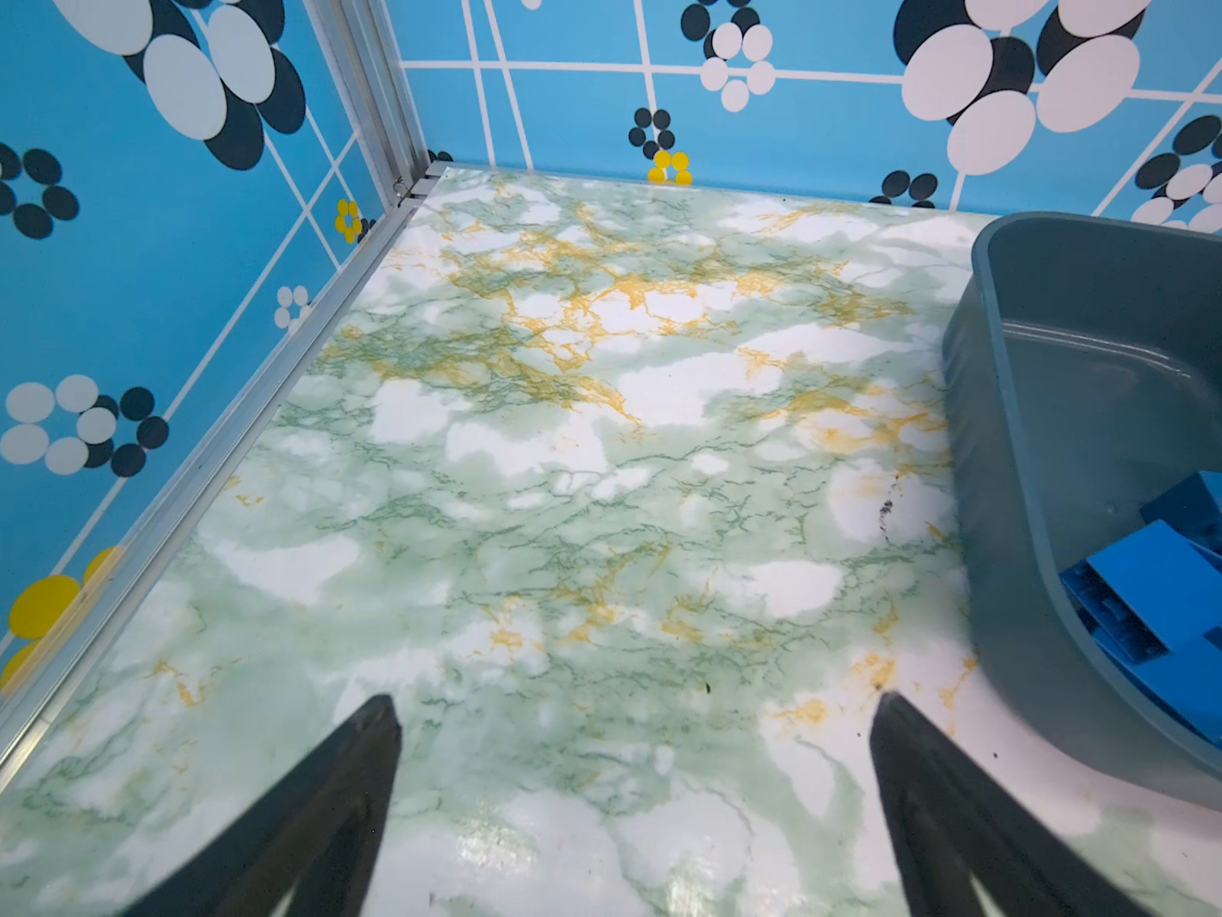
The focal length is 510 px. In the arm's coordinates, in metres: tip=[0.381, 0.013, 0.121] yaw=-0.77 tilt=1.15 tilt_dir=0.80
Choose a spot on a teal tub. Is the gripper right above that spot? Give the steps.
Teal tub: at (1105, 318)
Where the gripper would land: (626, 795)
Offset right in the picture ≈ 0.270 m
Offset up in the picture ≈ 0.202 m
Picture right, in the arm's axes = (cos(yaw), sin(yaw)) = (cos(-0.77), sin(-0.77)) = (0.718, -0.696)
Picture up, in the arm's axes = (-sin(yaw), cos(yaw)) = (0.696, 0.718)
Move = offset right × picture right + offset up × picture up = 0.270 × (0.718, -0.696) + 0.202 × (0.696, 0.718) = (0.334, -0.043) m
New position = tip + move = (0.381, 0.013) + (0.334, -0.043) = (0.715, -0.030) m
Length of the move = √(0.334² + (-0.043)²) = 0.337 m
Lined up (within 0.02 m)? 0.337 ≥ 0.02, so no
